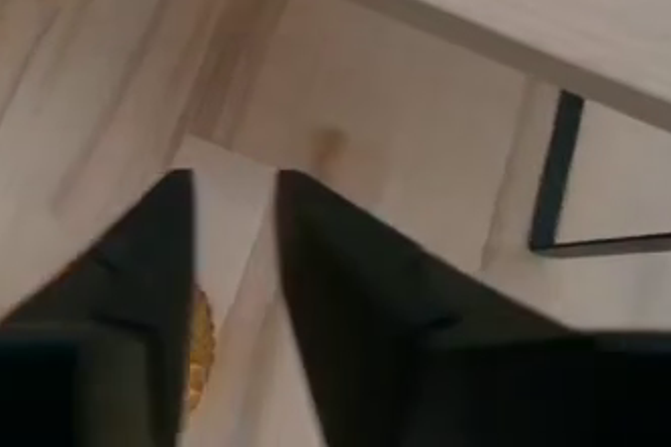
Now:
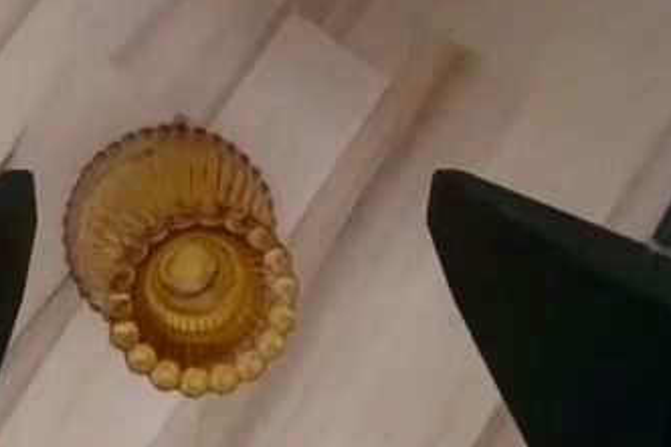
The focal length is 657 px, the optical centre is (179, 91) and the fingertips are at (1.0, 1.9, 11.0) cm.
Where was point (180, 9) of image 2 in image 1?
[96, 151]
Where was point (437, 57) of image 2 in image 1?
[312, 145]
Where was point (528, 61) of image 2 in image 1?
[386, 130]
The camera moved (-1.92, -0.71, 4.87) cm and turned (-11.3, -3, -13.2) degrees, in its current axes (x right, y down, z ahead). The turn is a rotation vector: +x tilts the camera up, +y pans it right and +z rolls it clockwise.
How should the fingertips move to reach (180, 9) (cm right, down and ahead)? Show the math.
Match in image 1: (96, 151)
Lens distortion: small
Corrected for the turn = (96, 151) rotated by (11.3, 3, 13.2) degrees = (134, 6)
Disparity in x = 134 − 180 = -46 px
Pixels from centre = 134 − 179 = -45 px
Depth = (focal length × move right − pixels from centre × move ahead) / disparity = (657 × (-1.92) − (-45) × 4.87) / (-46) = (-1261.44 − (-219.15)) / (-46) = -1042.29 / (-46) = 22.7 cm
Right of the camera = (x − centre x) × depth / focal length = (180 − 179) × 22.7 / 657 = 0.0 cm
Down from the camera = (y − centre y) × depth / focal length = (9 − 91) × 22.7 / 657 = -2.8 cm
From the fingertips = (right, down, depth) − fingertips = (0.0, -2.8, 22.7) − (1.0, 1.9, 11.0) = (-1.0, -4.7, 11.7) cm
Between the fingers? no
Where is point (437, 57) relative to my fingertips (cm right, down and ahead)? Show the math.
Match in image 1: (312, 145)
Lens distortion: small
Corrected for the turn = (312, 145) rotated by (11.3, 3, 13.2) degrees = (347, 49)
Disparity in x = 347 − 437 = -90 px
Pixels from centre = 347 − 179 = 168 px
Depth = (focal length × move right − pixels from centre × move ahead) / disparity = (657 × (-1.92) − 168 × 4.87) / (-90) = (-1261.44 − 818.16) / (-90) = -2079.6 / (-90) = 23.1 cm
Right of the camera = (x − centre x) × depth / focal length = (437 − 179) × 23.1 / 657 = 9.1 cm
Down from the camera = (y − centre y) × depth / focal length = (57 − 91) × 23.1 / 657 = -1.2 cm
From the fingertips = (right, down, depth) − fingertips = (9.1, -1.2, 23.1) − (1.0, 1.9, 11.0) = (8.1, -3.1, 12.1) cm
Between the fingers? no
